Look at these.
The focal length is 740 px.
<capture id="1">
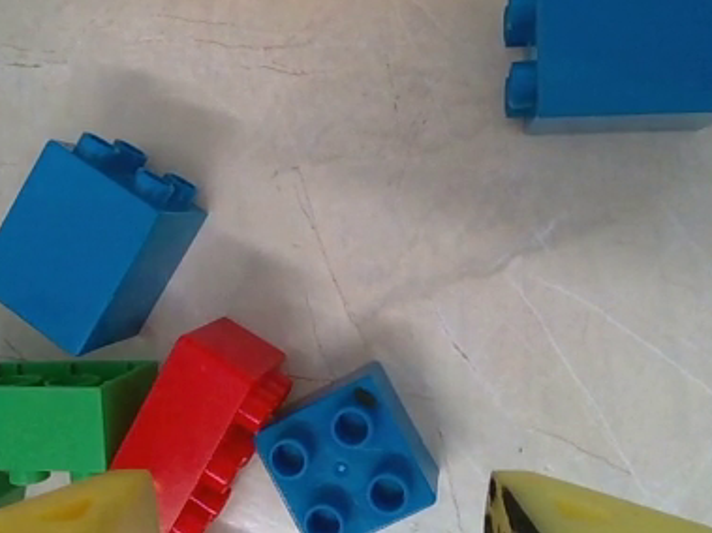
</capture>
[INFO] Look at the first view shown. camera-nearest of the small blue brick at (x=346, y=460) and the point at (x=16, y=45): small blue brick at (x=346, y=460)
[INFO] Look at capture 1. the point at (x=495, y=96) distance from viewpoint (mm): 176
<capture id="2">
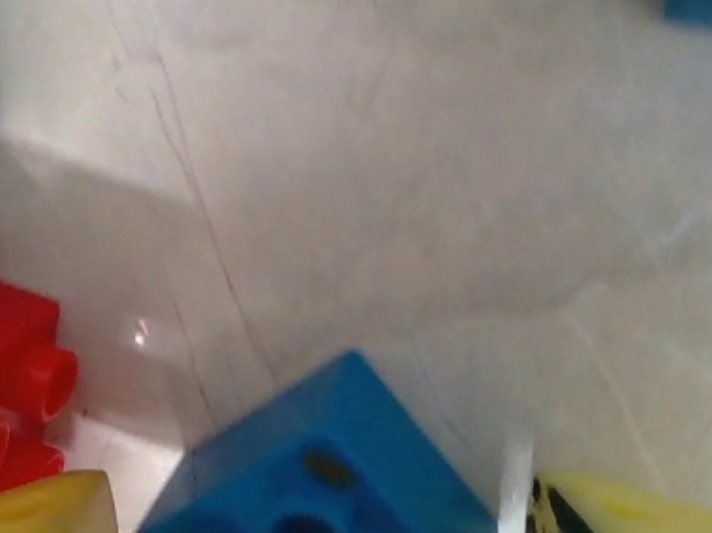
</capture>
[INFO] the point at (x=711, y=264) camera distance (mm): 84
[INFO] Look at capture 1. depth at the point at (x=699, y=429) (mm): 175
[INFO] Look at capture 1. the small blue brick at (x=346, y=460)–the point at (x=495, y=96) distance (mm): 91
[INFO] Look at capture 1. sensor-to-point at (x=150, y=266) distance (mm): 171
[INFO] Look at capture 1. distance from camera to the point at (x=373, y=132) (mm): 180
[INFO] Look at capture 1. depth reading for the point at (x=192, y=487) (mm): 160
